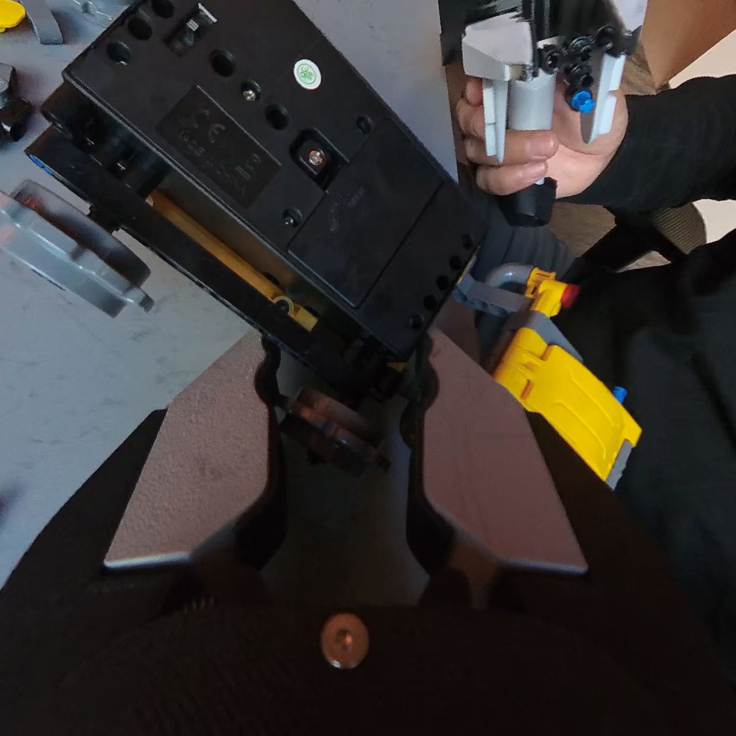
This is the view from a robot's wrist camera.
For pixel (x=720, y=186) versus pixel (x=267, y=297), closer to the camera is pixel (x=267, y=297).
The depth gap between pixel (x=354, y=435) and the farther pixel (x=126, y=311) is 21 mm.
Weighing pixel (x=329, y=108) against pixel (x=216, y=679) for camera distance, the nearer is pixel (x=216, y=679).
Pixel (x=2, y=411) lies at roughly 107 mm from the camera.
